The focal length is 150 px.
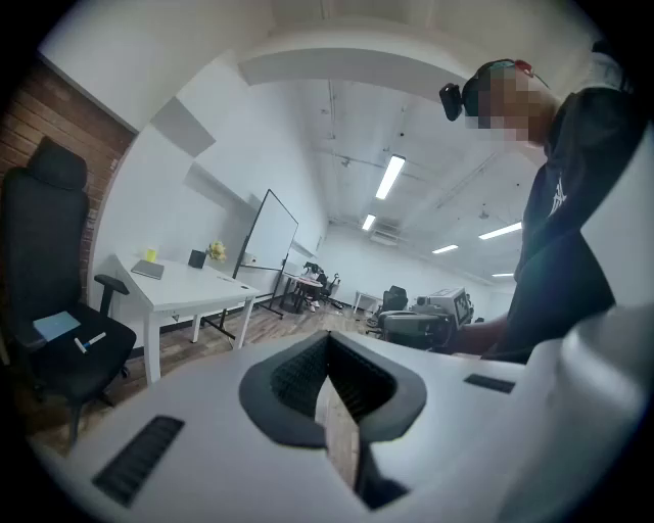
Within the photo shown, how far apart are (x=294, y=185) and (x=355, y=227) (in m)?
3.81

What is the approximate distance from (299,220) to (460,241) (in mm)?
5262

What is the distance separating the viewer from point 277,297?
372.7cm

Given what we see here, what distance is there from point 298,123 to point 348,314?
4.85 metres

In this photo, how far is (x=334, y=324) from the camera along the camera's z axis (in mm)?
3328

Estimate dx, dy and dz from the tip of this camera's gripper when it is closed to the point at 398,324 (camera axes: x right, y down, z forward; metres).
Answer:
(0.097, 0.042, 0.092)

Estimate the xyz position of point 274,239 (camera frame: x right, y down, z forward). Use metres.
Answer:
(-0.723, -0.270, 2.101)

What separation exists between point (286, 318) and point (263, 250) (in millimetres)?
1500

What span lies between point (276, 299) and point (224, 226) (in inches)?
100.81

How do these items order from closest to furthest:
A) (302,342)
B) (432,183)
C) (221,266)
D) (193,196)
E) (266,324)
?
1. (302,342)
2. (193,196)
3. (221,266)
4. (266,324)
5. (432,183)

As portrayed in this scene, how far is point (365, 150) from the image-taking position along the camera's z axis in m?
2.42

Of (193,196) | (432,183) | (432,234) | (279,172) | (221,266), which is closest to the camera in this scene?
(193,196)

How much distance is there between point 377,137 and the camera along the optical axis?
2046 mm

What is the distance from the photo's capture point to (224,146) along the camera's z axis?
3.133 ft

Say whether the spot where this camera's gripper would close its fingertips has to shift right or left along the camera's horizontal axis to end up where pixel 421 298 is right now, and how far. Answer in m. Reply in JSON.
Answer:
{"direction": "right", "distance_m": 0.185}

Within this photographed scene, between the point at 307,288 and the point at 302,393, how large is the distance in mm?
3747

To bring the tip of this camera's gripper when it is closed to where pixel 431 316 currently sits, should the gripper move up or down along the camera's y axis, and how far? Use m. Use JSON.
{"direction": "down", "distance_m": 0.039}

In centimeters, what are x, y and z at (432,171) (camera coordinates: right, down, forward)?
(199.0, -163.5, 230.6)

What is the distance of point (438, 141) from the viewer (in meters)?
1.69

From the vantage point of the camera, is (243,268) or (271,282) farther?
(271,282)

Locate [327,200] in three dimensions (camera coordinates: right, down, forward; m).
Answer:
(0.054, -1.826, 4.669)

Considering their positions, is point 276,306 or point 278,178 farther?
point 276,306

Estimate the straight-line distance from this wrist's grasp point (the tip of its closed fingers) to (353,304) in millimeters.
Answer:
5725

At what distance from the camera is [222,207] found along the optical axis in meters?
1.36

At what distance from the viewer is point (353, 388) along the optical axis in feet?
0.25

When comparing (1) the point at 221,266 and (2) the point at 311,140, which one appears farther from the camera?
(2) the point at 311,140

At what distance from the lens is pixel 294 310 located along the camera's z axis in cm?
338.5
